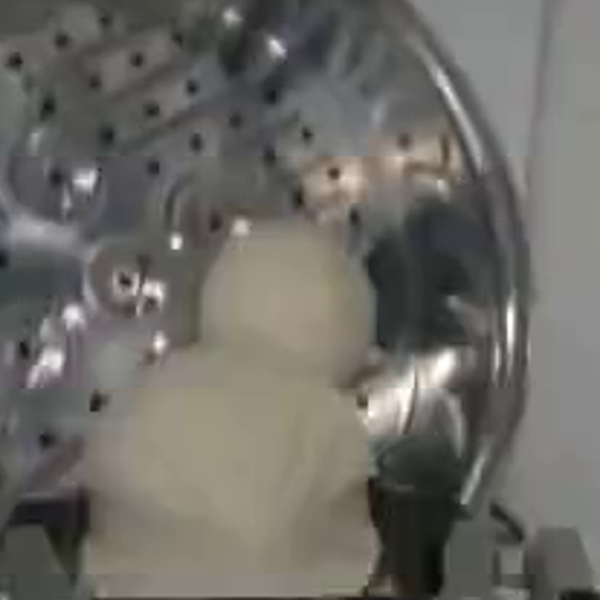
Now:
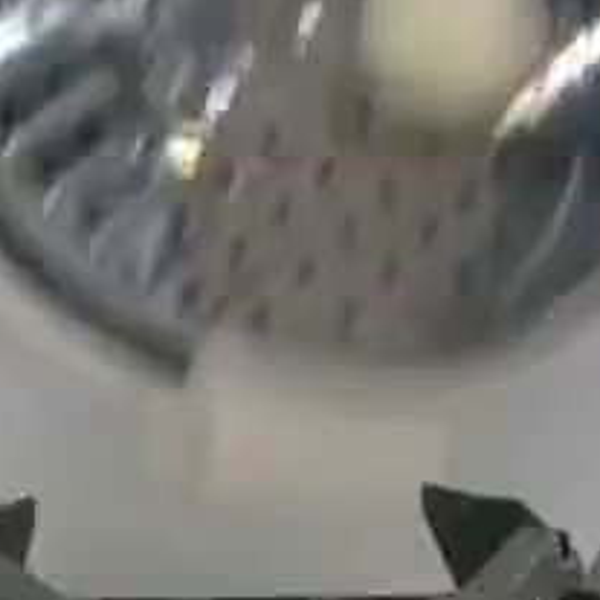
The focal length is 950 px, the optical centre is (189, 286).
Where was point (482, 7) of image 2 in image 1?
[310, 301]
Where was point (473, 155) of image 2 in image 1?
hidden
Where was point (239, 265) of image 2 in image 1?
hidden
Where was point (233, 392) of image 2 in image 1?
out of view
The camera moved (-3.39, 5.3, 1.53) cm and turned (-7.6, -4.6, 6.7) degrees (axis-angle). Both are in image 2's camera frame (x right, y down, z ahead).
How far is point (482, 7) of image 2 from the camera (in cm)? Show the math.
In image 1: (310, 301)
Lens distortion: small
Corrected for the turn = (310, 301) rotated by (7.6, 4.6, -6.7) degrees = (383, 155)
Parallax in y = 155 − 7 = 148 px
Pixels from centre = 155 − 286 = -131 px
Depth = (focal length × move down − pixels from centre × move ahead) ÷ parallax = (950 × 5.3 − (-131) × 1.53) ÷ 148 = (5035 − (-200.43)) ÷ 148 = 5235.43 ÷ 148 = 35.4 cm
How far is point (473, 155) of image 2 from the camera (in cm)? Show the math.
In image 1: hidden, so can't triangulate
Estimated depth ≈ 38.2 cm
